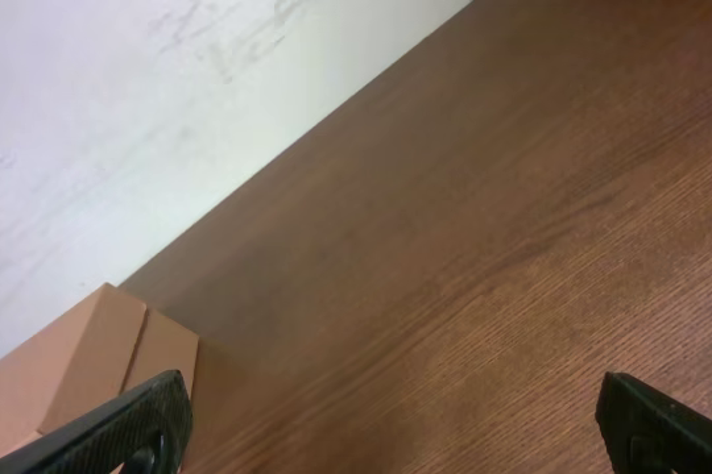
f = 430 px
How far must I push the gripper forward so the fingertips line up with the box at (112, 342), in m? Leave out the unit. 0.189
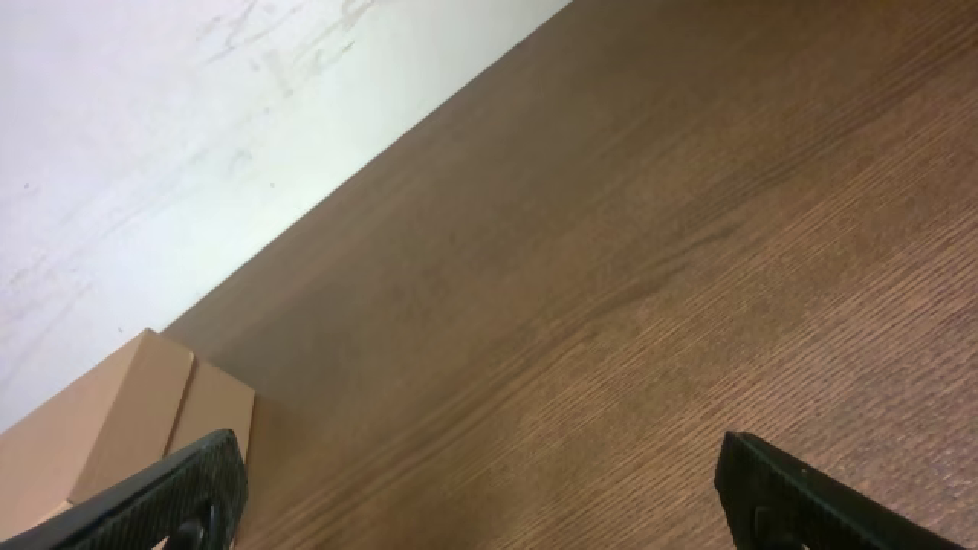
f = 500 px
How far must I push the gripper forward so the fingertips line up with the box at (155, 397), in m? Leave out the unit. 0.189
